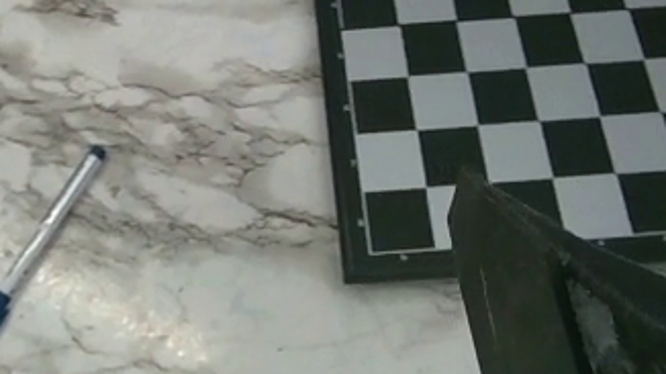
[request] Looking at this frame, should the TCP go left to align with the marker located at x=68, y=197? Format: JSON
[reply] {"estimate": true}
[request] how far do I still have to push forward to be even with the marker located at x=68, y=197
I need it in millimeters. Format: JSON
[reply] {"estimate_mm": 181}
